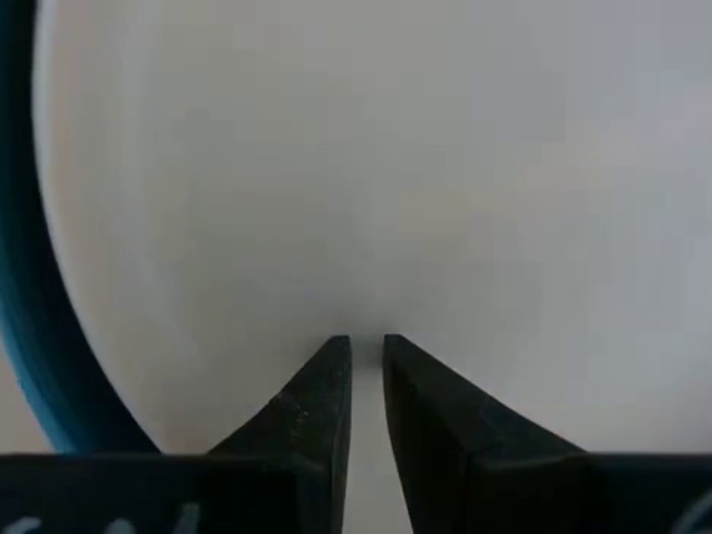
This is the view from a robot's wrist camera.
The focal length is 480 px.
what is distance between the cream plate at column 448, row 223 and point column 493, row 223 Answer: 1.2 cm.
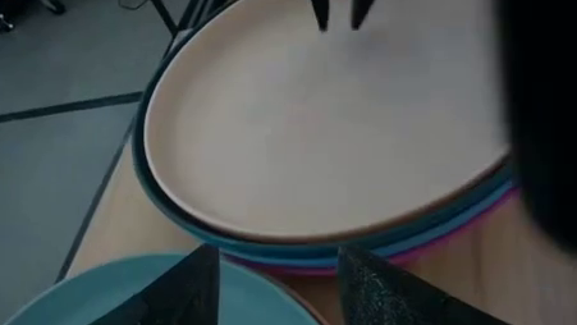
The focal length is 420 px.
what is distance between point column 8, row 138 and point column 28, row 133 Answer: 14.3 cm.
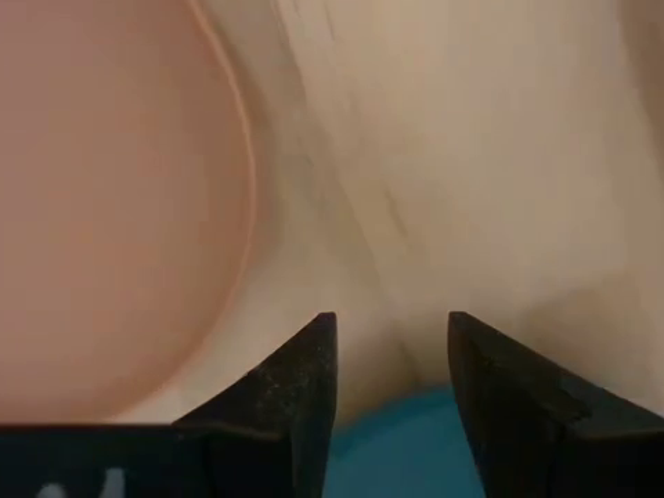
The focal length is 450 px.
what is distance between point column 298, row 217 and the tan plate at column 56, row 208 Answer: 8.8 cm.
